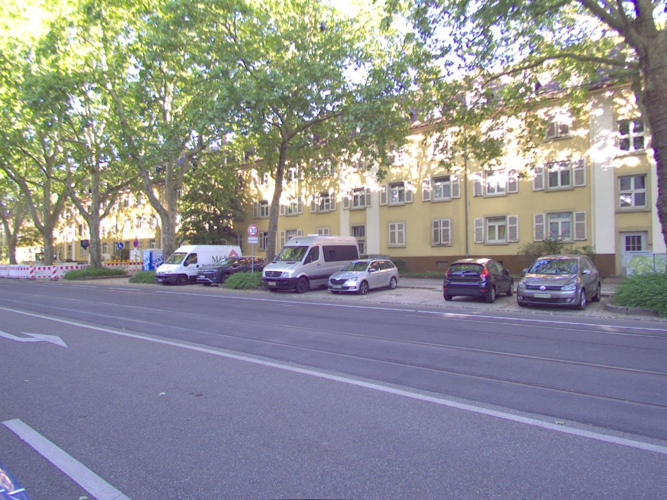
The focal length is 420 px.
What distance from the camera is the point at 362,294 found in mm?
17642

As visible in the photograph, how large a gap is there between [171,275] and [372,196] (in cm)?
1562

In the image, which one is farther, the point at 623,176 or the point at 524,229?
the point at 524,229

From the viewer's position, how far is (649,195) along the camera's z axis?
22.1 m

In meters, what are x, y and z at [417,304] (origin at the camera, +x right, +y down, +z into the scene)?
(2.86, 1.83, 14.48)

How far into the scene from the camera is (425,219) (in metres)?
29.2

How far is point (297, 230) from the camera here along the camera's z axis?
35958 mm

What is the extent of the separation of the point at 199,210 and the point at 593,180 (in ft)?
98.7

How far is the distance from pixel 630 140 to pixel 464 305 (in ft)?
72.9

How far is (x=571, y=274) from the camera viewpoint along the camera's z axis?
41.4ft

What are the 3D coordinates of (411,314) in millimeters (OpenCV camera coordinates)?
(1959, 1582, 10642)

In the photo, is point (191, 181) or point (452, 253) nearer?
point (452, 253)

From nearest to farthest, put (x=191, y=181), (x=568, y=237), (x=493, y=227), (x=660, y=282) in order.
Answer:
(x=660, y=282) → (x=568, y=237) → (x=493, y=227) → (x=191, y=181)

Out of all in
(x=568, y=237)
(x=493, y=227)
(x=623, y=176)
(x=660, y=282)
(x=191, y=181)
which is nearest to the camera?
(x=660, y=282)

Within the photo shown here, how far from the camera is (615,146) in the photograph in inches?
901

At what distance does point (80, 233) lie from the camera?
199ft

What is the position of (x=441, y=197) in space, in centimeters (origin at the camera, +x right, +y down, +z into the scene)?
(731, -350, 2876)

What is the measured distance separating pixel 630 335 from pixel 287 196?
103 feet

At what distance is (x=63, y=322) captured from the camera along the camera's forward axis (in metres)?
9.62

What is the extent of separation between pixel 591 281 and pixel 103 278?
33.1 meters

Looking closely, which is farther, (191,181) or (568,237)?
(191,181)

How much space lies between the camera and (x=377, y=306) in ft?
43.3

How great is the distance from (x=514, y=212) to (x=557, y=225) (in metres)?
2.43
